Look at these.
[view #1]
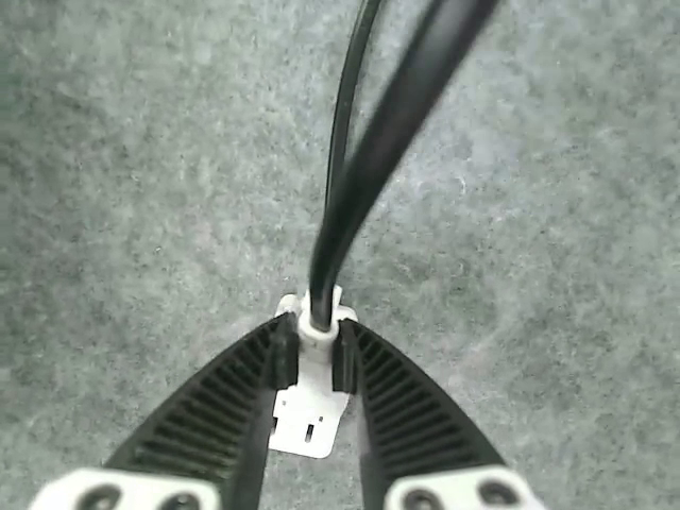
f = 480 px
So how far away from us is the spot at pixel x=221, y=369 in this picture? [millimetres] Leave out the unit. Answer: 103
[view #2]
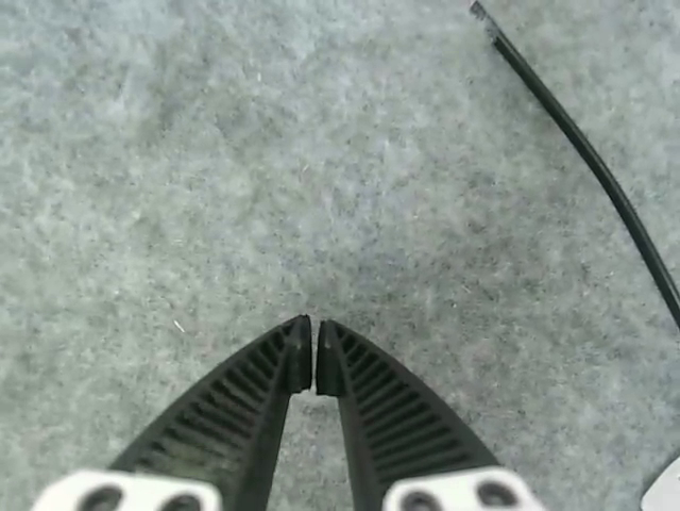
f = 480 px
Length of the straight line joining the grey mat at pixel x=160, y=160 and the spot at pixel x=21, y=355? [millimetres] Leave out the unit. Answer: 69
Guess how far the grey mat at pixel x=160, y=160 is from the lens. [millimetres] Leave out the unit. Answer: 145
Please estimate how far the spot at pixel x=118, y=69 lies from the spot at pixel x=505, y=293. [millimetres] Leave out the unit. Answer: 140
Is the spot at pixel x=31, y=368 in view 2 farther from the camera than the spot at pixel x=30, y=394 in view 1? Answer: No
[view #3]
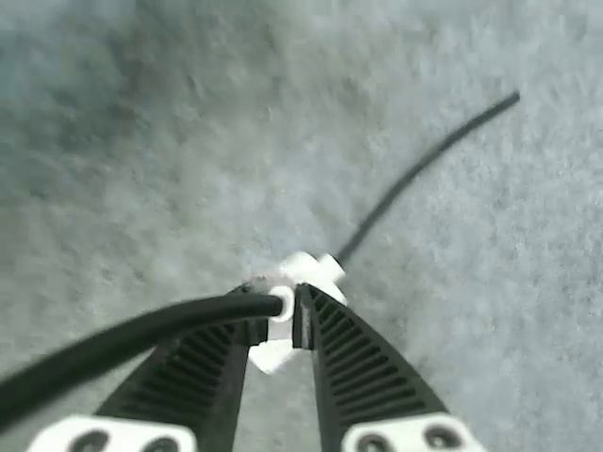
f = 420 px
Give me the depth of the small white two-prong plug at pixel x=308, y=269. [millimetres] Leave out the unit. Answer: 199
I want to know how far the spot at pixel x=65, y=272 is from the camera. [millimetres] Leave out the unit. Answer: 174
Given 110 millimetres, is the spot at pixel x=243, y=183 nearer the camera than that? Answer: No
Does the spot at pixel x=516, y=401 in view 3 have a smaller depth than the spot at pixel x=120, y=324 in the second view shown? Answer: No
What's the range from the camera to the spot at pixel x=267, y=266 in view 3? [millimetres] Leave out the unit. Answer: 198
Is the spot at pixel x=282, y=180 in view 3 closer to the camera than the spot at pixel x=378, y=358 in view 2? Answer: No
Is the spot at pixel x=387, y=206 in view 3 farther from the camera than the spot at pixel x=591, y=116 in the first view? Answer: Yes
